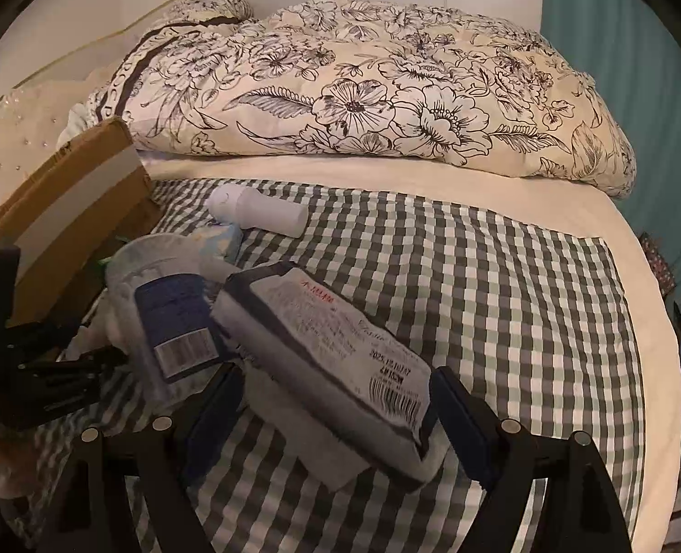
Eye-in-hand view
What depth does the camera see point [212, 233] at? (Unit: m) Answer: 0.243m
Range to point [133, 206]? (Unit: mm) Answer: 251mm
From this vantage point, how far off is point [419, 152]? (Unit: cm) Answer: 33.7cm
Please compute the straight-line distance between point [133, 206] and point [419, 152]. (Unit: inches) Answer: 14.1in
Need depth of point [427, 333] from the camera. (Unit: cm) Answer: 18.4cm
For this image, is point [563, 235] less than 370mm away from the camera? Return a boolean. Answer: true
